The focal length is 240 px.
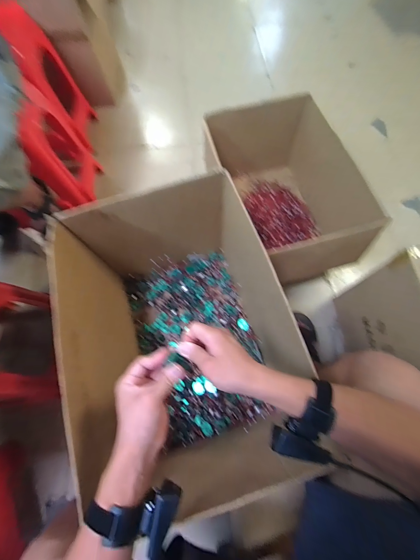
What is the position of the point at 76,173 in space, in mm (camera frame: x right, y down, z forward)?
(-573, -458, 1017)

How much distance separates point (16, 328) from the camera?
0.947 meters

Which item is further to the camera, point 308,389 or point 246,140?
point 246,140

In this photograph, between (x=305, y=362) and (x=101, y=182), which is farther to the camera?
(x=101, y=182)

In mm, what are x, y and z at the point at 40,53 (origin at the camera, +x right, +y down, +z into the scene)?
(-691, -927, 965)

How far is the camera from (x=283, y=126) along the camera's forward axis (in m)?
0.971

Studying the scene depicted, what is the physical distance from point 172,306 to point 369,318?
2.170 ft

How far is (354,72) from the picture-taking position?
4.927 feet

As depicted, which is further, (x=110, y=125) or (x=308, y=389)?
(x=110, y=125)

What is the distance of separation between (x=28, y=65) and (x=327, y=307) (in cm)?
149.6

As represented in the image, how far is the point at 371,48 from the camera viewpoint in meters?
1.488

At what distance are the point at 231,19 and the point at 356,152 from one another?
1405 mm

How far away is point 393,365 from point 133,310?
812 millimetres

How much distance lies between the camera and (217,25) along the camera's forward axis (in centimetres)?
175.9

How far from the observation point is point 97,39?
1.179 meters

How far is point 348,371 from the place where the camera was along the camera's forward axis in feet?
1.445

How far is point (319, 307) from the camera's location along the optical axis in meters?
0.964

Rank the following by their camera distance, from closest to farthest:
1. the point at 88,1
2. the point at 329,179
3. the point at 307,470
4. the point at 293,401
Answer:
the point at 293,401, the point at 307,470, the point at 329,179, the point at 88,1

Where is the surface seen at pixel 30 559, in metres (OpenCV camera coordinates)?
(-0.244, 0.381, 0.321)

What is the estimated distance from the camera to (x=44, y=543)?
337 mm

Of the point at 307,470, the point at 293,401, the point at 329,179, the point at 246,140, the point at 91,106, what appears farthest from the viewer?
the point at 91,106

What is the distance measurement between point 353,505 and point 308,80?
86.17 inches

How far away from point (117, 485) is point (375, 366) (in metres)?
0.408
